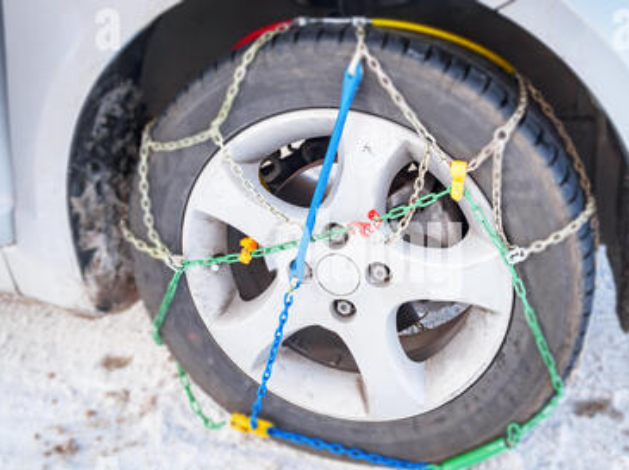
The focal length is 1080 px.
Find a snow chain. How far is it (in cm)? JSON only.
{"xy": [369, 228], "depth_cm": 140.9}
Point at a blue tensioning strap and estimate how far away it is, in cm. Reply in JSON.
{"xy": [328, 162], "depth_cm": 137.0}
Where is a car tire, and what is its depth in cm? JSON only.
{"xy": [459, 133], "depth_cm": 135.5}
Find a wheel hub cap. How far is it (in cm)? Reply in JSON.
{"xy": [338, 274], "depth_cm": 144.4}
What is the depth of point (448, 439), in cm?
152.1
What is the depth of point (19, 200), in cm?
153.8
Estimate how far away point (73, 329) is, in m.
1.853
